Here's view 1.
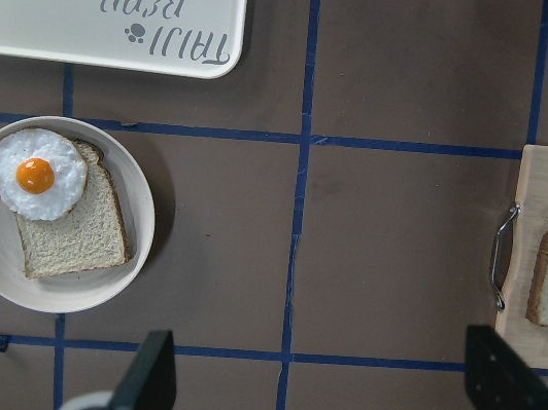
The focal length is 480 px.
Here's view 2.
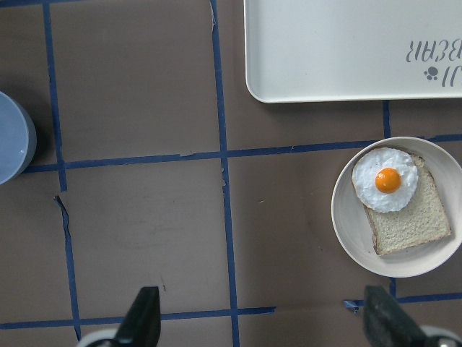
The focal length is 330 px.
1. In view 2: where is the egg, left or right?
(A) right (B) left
A
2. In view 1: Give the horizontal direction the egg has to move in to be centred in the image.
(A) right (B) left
A
